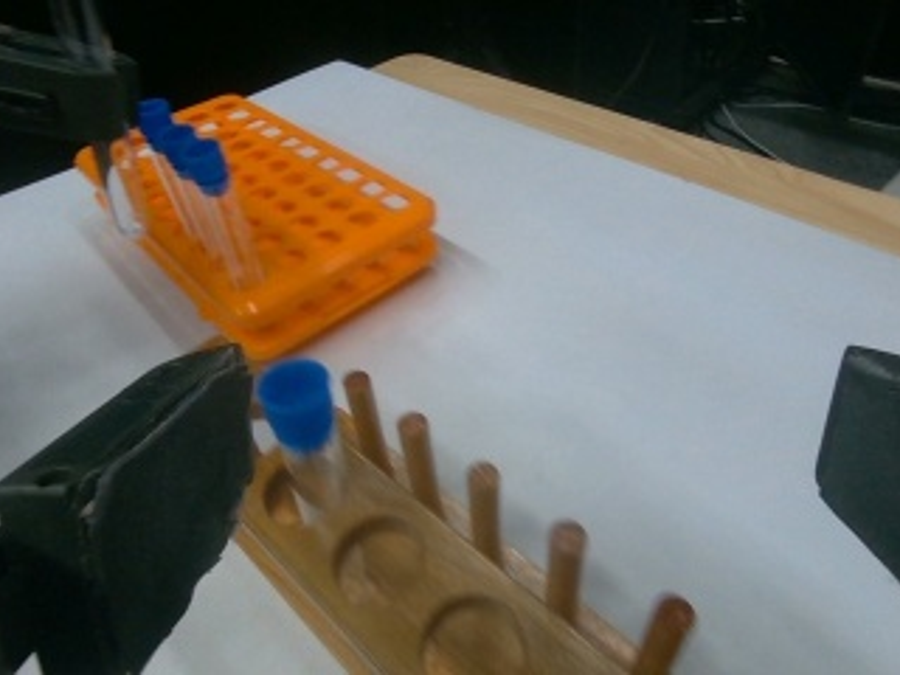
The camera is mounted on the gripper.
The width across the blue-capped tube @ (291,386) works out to 0.013 metres.
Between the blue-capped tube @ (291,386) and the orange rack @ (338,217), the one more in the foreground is the blue-capped tube.
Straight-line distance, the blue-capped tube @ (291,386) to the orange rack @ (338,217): 0.208 metres.
